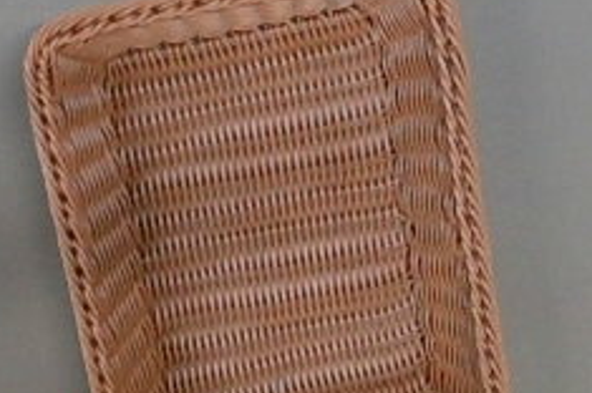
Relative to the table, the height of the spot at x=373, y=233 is 0 inches.
